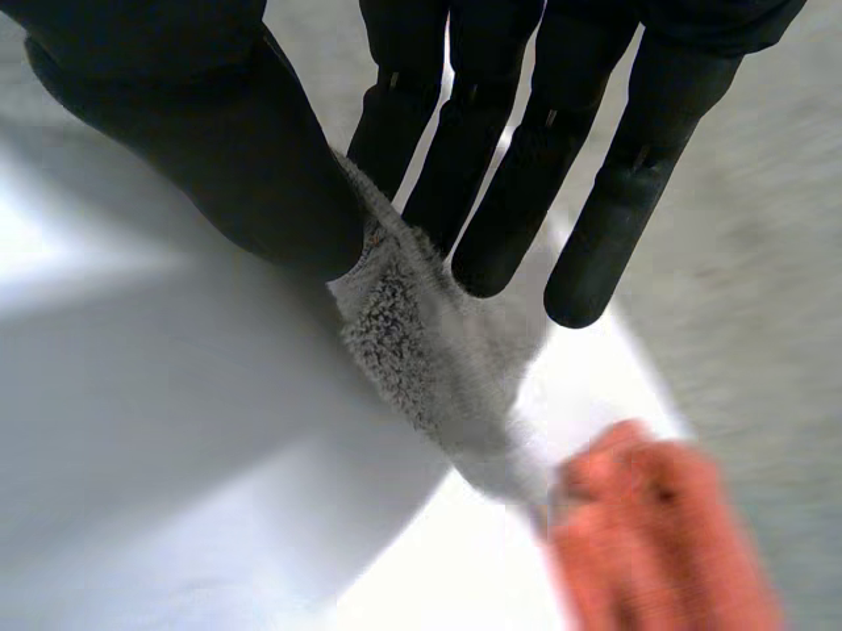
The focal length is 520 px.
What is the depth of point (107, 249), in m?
0.171
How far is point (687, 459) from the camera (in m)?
0.285
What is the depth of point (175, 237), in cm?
19.4
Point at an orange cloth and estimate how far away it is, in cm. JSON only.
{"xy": [653, 552], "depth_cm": 27.5}
